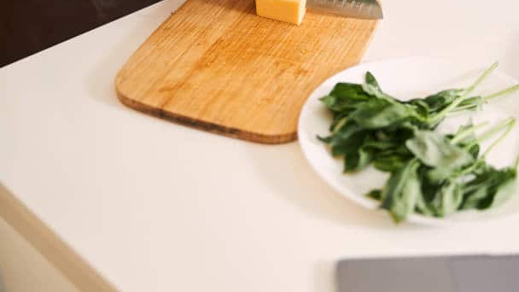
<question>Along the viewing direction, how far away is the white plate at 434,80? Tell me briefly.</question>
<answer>Around 35.5 inches.</answer>
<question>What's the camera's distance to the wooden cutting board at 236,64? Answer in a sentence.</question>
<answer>That's 36.0 inches.</answer>
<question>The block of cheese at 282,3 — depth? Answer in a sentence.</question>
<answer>The camera is 38.2 inches from the block of cheese at 282,3.</answer>
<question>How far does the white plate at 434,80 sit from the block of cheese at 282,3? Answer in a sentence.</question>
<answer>It comes to 7.3 inches.</answer>
